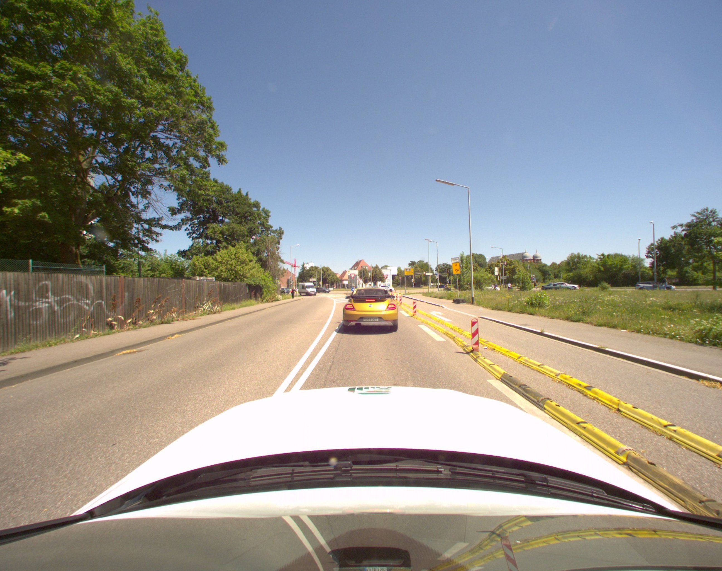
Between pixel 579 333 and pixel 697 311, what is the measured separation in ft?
19.8

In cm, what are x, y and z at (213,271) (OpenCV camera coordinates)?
(-1611, -125, 2854)

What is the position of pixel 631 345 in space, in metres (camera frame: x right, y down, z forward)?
(5.96, 1.37, 6.07)

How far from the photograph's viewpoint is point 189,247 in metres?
31.1

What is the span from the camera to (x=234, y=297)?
2110 cm

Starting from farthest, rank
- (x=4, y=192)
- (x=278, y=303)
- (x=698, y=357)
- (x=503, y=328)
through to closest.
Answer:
(x=278, y=303)
(x=503, y=328)
(x=698, y=357)
(x=4, y=192)

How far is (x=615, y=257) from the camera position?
205 feet

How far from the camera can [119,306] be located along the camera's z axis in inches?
406

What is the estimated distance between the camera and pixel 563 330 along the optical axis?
8197 millimetres

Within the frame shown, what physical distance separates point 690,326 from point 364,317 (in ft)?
26.6

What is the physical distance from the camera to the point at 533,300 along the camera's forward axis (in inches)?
520

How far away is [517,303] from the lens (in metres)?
14.6

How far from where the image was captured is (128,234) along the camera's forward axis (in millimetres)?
20421

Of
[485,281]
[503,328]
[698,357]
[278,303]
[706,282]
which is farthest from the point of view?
[485,281]

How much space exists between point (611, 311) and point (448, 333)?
22.8 ft

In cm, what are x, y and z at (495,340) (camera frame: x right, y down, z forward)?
(349, 149, 728)

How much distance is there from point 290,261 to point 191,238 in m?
18.9

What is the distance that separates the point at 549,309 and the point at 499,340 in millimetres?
6478

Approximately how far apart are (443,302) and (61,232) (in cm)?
2520

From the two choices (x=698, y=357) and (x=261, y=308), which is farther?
(x=261, y=308)

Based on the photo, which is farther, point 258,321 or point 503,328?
point 258,321

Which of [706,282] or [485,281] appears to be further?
[485,281]

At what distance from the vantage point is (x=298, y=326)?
1072 cm
